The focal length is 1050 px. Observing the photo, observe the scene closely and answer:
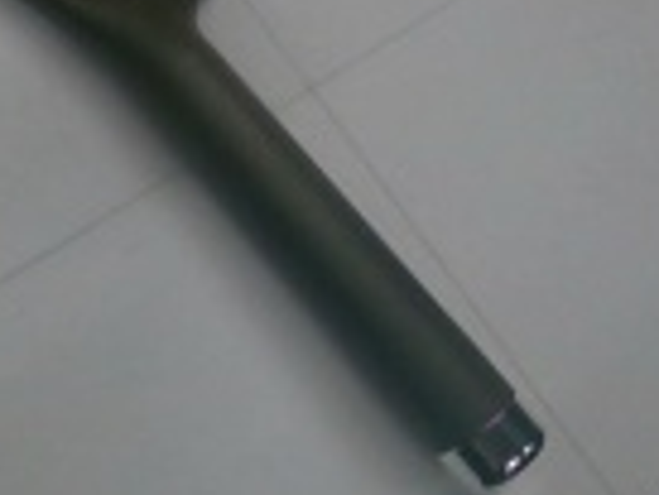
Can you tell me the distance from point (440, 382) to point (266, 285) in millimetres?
38

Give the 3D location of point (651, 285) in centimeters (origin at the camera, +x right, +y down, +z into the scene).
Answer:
(6.6, 0.8, 24.1)

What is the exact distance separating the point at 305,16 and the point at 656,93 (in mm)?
84

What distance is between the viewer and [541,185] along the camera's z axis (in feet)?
0.78

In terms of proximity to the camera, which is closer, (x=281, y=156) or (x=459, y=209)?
(x=281, y=156)

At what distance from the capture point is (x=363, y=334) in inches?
7.96

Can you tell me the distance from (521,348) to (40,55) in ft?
0.38

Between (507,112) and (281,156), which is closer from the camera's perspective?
(281,156)

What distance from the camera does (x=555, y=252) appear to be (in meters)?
0.23

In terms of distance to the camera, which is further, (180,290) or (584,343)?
(584,343)

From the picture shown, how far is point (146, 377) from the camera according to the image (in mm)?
197

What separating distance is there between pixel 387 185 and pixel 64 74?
71 millimetres

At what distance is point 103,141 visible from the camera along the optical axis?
206mm

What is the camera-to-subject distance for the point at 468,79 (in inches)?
9.41

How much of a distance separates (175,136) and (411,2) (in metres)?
0.07

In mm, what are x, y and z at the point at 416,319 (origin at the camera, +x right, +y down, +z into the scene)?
(15, 13, 200)

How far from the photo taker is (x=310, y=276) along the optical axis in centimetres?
20.6

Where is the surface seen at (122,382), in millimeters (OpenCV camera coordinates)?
(-39, 25, 196)

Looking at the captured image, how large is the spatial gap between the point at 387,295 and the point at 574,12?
0.308 ft

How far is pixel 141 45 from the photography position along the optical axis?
20.4 centimetres

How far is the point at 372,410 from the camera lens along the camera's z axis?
21.2cm
